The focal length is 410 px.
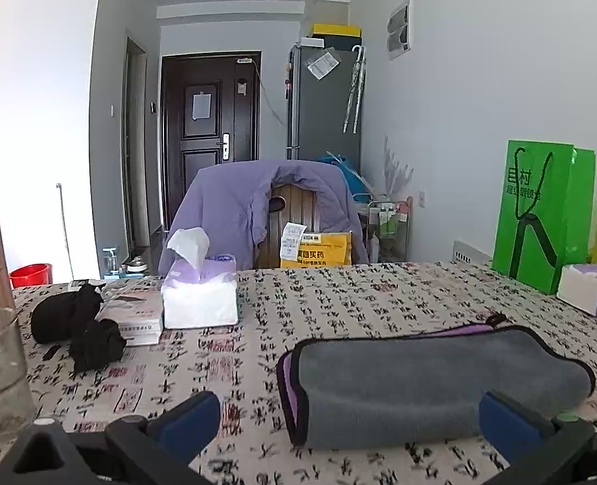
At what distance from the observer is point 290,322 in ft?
1.764

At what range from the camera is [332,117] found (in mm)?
3157

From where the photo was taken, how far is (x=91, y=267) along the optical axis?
269.0 centimetres

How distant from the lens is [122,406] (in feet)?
1.145

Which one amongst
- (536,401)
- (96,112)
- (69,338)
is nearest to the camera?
(536,401)

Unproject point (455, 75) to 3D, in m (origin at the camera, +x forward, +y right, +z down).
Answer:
(1.646, 0.682, -0.781)

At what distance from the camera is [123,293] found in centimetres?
59.1

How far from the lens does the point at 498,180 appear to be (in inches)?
54.48

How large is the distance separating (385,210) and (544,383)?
1.842 meters

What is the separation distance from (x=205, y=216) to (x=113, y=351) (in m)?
0.731

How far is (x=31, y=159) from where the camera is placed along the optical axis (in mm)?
2406

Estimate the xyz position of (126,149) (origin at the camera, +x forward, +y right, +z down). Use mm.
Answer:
(3583, -1645, -913)

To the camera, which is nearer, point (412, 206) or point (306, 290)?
point (306, 290)

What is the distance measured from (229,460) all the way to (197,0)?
15.831 ft

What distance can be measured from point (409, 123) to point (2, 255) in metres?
2.151

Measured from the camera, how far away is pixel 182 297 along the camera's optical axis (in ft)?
1.667

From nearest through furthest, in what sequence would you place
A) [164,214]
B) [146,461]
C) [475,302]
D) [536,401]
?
[146,461] < [536,401] < [475,302] < [164,214]

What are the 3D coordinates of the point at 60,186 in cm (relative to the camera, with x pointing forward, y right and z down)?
(249.9, -168.1, -43.7)

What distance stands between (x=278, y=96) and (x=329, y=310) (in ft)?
14.734

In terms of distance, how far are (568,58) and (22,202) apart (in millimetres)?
3187

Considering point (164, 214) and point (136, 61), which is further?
point (164, 214)

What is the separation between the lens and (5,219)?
2464mm

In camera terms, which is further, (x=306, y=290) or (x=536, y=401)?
(x=306, y=290)
